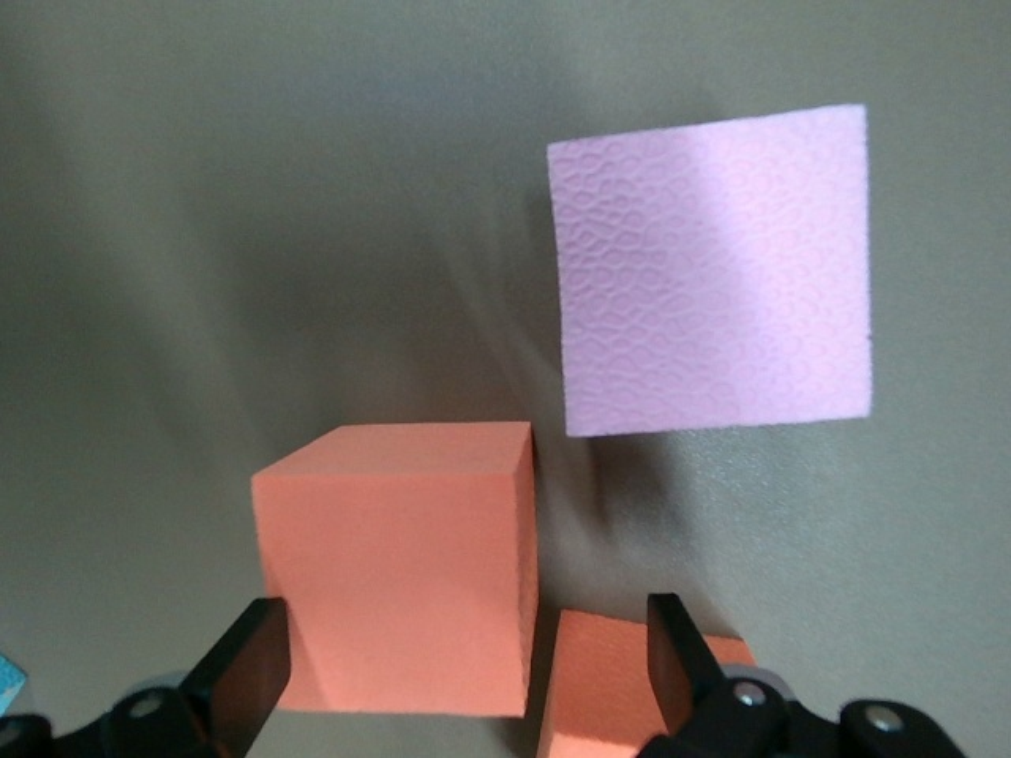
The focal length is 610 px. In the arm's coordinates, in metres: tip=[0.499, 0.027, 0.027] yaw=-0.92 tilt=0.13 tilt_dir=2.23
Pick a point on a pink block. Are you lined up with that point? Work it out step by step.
Pink block: pixel (714, 237)
Where the gripper would land: (469, 603)
Gap right in the picture ≈ 0.055 m
Gap up in the picture ≈ 0.091 m
Picture right, in the arm's axes = (cos(yaw), sin(yaw)) = (cos(-0.92), sin(-0.92)) = (0.606, -0.796)
Picture up, in the arm's axes = (-sin(yaw), cos(yaw)) = (0.796, 0.606)
Move = gap right · picture right + gap up · picture up = 0.055 · (0.606, -0.796) + 0.091 · (0.796, 0.606) = (0.106, 0.011) m
New position = tip + move = (0.499, 0.027) + (0.106, 0.011) = (0.605, 0.038) m
Length of the move = √(0.106² + 0.011²) = 0.107 m
Lined up (within 0.02 m)? 0.107 ≥ 0.02, so no
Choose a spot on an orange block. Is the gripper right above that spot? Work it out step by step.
Orange block: pixel (398, 532)
Where the gripper would land: (469, 603)
Gap right in the picture ≈ -0.009 m
Gap up in the picture ≈ 0.031 m
Picture right, in the arm's axes = (cos(yaw), sin(yaw)) = (cos(-0.92), sin(-0.92)) = (0.606, -0.796)
Picture up, in the arm's axes = (-sin(yaw), cos(yaw)) = (0.796, 0.606)
Move = gap right · picture right + gap up · picture up = -0.009 · (0.606, -0.796) + 0.031 · (0.796, 0.606) = (0.019, 0.026) m
New position = tip + move = (0.499, 0.027) + (0.019, 0.026) = (0.518, 0.053) m
Length of the move = √(0.019² + 0.026²) = 0.032 m
Lined up (within 0.02 m)? 0.032 ≥ 0.02, so no
